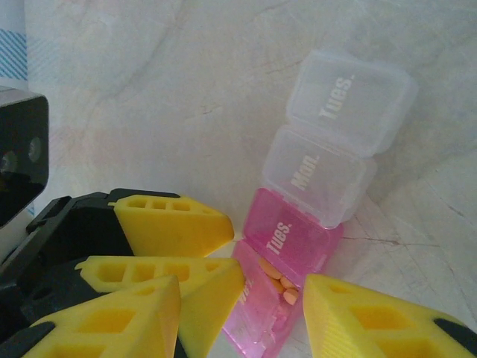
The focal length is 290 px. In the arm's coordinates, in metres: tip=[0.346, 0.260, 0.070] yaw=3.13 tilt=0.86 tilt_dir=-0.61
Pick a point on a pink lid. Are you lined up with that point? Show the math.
Pink lid: pixel (285, 235)
Spot straight below the gripper: (299, 265)
Offset right in the image ≈ -0.006 m
Offset up in the image ≈ 0.011 m
Image right, in the arm's axes = (cos(yaw), sin(yaw)) = (cos(3.13), sin(3.13)) = (-1.000, 0.012)
Image up, in the arm's axes = (-sin(yaw), cos(yaw)) = (-0.012, -1.000)
Move = offset right * image right + offset up * image up = -0.006 * (-1.000, 0.012) + 0.011 * (-0.012, -1.000) = (0.006, -0.011) m
New position = tip + move = (0.346, 0.260) + (0.006, -0.011) = (0.352, 0.249) m
Length of the move = sqrt(0.006^2 + (-0.011)^2) = 0.013 m
Lined up (within 0.02 m)? 0.013 < 0.02, so yes
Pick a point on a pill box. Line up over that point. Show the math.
Pill box: pixel (355, 102)
Spot straight below the gripper: (299, 265)
Offset right in the image ≈ 0.022 m
Offset up in the image ≈ 0.061 m
Image right, in the arm's axes = (cos(yaw), sin(yaw)) = (cos(3.13), sin(3.13)) = (-1.000, 0.012)
Image up, in the arm's axes = (-sin(yaw), cos(yaw)) = (-0.012, -1.000)
Move = offset right * image right + offset up * image up = 0.022 * (-1.000, 0.012) + 0.061 * (-0.012, -1.000) = (-0.023, -0.061) m
New position = tip + move = (0.346, 0.260) + (-0.023, -0.061) = (0.323, 0.199) m
Length of the move = sqrt((-0.023)^2 + (-0.061)^2) = 0.065 m
Already lined up (within 0.02 m)? 0.065 >= 0.02, so no
